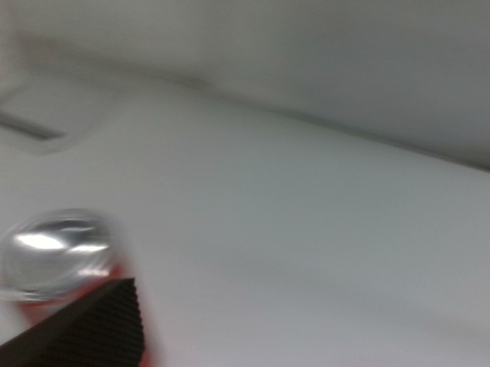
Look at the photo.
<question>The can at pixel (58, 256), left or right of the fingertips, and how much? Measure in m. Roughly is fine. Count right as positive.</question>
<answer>-0.13</answer>
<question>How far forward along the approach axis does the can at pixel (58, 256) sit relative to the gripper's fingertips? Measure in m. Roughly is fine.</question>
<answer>0.10</answer>
